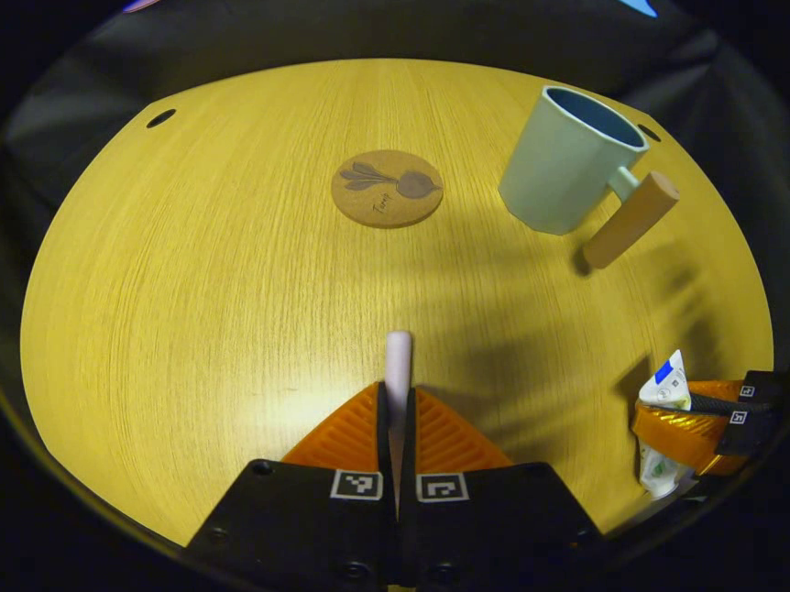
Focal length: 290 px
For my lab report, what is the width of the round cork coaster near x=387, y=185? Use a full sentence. The true width of the round cork coaster near x=387, y=185 is 8.0 cm.
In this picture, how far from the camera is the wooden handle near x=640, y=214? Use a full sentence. The range from the camera to the wooden handle near x=640, y=214 is 11.0 cm.
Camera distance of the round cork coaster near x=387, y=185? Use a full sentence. The scene depth at the round cork coaster near x=387, y=185 is 20.1 cm.
